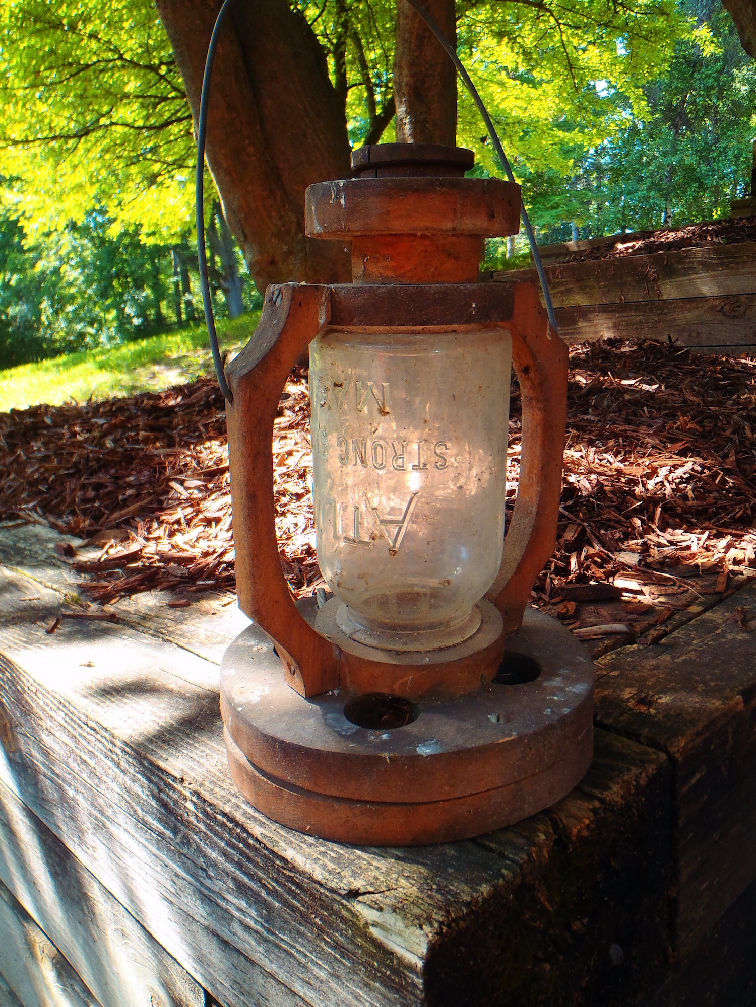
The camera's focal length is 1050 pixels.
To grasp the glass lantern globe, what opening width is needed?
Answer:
102 millimetres
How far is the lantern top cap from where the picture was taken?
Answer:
485 millimetres
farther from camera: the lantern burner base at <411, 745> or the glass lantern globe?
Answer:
the glass lantern globe
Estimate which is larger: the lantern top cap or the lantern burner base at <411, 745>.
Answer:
the lantern burner base
